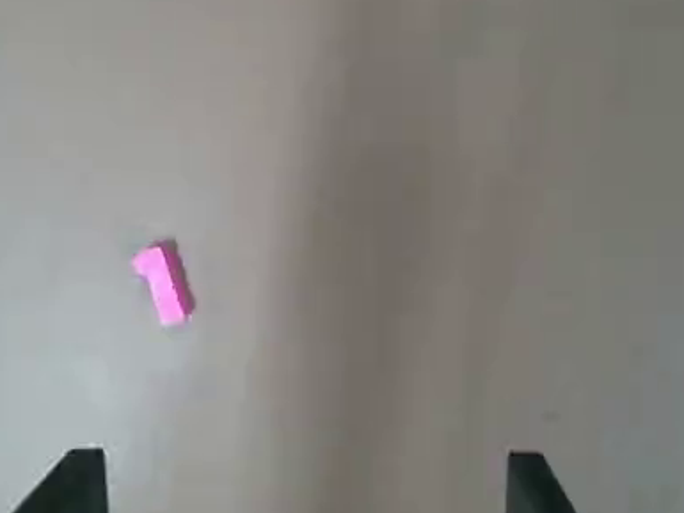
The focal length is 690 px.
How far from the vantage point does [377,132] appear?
1.095 feet

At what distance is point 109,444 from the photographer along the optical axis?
0.354 m

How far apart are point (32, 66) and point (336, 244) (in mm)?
169

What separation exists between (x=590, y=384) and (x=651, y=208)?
94 millimetres

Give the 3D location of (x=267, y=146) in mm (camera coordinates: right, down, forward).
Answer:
(-36, -54, 334)

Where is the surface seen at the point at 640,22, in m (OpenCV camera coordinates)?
(0.145, -0.114, 0.328)

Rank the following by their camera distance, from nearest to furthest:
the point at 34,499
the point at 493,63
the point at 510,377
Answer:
1. the point at 34,499
2. the point at 493,63
3. the point at 510,377

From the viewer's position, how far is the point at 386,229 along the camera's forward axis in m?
0.340

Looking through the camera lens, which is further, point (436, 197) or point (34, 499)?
point (436, 197)

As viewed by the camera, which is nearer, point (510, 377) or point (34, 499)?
point (34, 499)

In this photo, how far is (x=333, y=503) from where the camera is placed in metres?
0.360

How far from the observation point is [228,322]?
346mm

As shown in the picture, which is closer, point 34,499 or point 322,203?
point 34,499

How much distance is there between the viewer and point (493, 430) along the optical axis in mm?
355

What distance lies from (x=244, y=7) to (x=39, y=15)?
3.84 inches

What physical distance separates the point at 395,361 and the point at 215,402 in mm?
93

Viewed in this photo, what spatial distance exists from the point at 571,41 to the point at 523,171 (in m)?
0.066

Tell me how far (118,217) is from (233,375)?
97 mm

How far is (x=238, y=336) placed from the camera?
0.347 metres

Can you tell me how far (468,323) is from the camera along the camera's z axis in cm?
34.7

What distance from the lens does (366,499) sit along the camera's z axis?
36.0cm

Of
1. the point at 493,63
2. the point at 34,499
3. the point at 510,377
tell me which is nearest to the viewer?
the point at 34,499

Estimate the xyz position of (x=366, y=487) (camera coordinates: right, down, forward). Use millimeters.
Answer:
(13, 119, 359)
